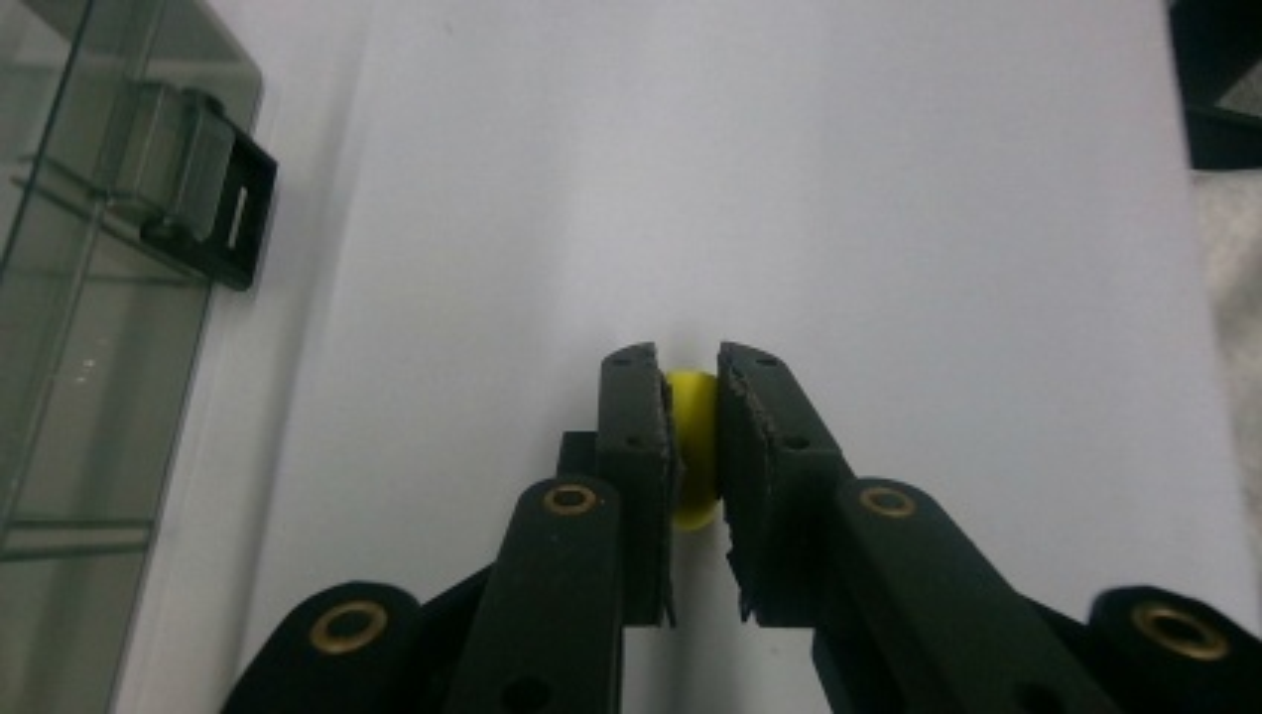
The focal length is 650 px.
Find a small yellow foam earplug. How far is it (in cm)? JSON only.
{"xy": [694, 385], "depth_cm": 10.1}
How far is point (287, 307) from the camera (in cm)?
12.8
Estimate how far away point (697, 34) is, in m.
0.143
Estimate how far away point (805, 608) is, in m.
0.074
